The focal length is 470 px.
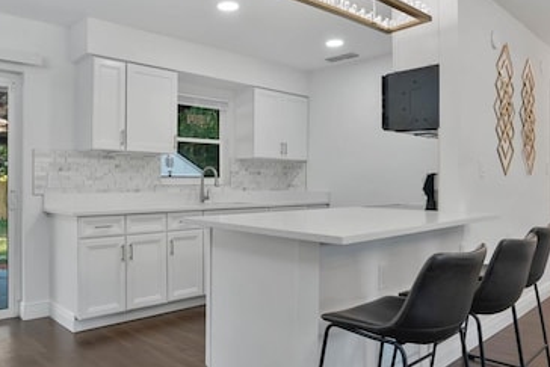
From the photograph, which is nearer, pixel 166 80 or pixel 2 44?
pixel 2 44

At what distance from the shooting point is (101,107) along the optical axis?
12.5 ft

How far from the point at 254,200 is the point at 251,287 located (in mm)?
3067

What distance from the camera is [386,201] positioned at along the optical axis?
204 inches

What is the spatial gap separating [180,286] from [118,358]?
1121 mm

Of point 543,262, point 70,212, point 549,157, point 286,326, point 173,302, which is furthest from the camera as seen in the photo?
point 549,157

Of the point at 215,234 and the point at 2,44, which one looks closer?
the point at 215,234

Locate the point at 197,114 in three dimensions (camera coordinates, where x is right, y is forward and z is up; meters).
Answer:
(-0.87, 5.16, 0.76)

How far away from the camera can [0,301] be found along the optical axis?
367 cm

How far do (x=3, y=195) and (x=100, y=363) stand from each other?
1758 millimetres

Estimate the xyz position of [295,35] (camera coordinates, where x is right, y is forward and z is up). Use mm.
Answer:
(166, 4333, 1339)

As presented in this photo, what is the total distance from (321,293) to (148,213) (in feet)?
6.91

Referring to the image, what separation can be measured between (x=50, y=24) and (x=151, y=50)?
860 mm

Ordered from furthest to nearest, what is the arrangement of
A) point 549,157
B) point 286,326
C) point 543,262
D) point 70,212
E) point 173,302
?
point 549,157 → point 173,302 → point 70,212 → point 543,262 → point 286,326

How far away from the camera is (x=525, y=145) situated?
165 inches

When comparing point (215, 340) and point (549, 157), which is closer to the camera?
point (215, 340)

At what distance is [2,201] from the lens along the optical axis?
3.68m

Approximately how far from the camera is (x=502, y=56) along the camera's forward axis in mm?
3781

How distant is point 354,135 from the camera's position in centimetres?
541

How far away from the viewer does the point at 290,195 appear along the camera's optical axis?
18.7ft

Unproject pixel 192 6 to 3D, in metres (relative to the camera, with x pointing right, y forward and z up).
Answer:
(-0.63, 3.53, 1.33)

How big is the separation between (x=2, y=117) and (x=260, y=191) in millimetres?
2912

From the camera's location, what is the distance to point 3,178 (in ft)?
12.1
